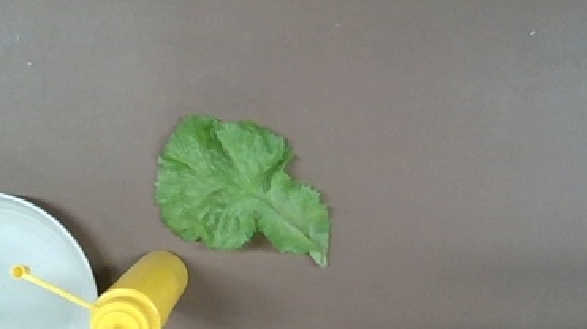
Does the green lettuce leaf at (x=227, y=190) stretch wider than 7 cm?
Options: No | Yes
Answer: Yes
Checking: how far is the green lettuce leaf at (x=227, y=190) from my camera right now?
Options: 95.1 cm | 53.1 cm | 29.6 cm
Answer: 53.1 cm
